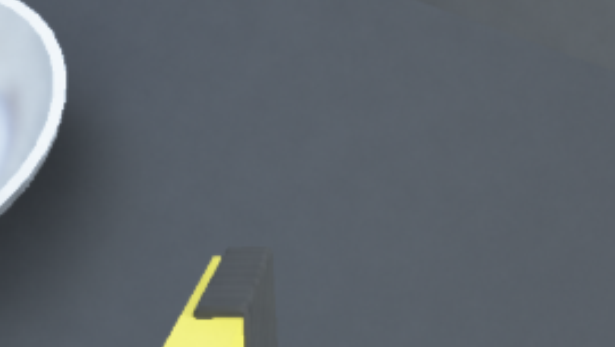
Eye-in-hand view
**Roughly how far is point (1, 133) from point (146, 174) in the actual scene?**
about 41 millimetres

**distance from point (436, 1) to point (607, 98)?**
about 60 millimetres

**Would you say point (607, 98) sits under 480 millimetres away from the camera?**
yes

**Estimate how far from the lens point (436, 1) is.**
about 279 millimetres

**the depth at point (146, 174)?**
about 256 millimetres

